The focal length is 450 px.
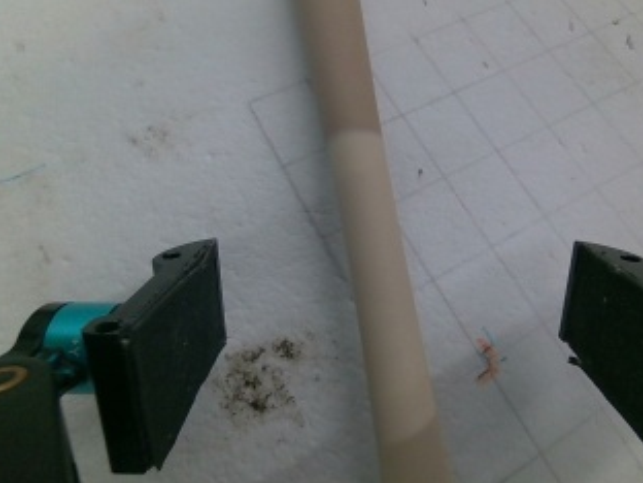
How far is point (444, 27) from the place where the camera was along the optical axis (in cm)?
14.8

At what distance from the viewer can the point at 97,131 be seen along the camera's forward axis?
131mm

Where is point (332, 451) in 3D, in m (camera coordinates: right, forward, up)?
(0.003, 0.102, -0.048)

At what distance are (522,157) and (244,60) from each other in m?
0.090

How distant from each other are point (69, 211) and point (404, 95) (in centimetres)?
10.1

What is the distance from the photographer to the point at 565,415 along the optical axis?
105mm

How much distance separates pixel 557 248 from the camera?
12.1 cm

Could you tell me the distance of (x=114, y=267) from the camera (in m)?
0.117

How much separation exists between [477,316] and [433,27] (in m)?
0.097

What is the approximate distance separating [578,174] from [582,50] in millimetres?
49

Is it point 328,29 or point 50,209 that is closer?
point 50,209

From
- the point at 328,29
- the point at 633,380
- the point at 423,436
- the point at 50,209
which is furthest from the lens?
the point at 328,29

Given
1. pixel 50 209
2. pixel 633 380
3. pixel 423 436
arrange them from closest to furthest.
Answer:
1. pixel 633 380
2. pixel 423 436
3. pixel 50 209

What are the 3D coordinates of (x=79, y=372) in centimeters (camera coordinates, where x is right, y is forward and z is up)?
(-3.8, 7.1, -2.0)

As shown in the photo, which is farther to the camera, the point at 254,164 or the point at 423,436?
the point at 254,164

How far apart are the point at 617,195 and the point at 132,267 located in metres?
0.138

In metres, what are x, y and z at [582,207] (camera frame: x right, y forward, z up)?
(0.076, 0.125, 0.010)

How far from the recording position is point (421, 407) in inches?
4.06

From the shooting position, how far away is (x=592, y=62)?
0.145 m

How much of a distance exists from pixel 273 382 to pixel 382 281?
0.120ft

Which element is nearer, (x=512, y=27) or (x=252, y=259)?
(x=252, y=259)

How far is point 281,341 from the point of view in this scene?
111 millimetres

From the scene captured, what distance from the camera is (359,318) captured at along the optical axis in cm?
11.2
